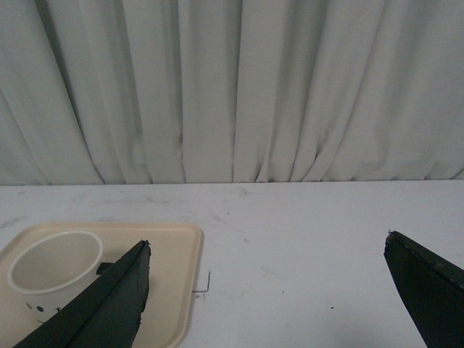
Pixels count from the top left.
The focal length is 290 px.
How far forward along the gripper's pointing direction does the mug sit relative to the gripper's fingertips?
In the gripper's forward direction, the gap from the tips to the mug measures 188 mm.
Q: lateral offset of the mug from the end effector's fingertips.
The lateral shift required before the jaws line up with the mug is 235 mm left.
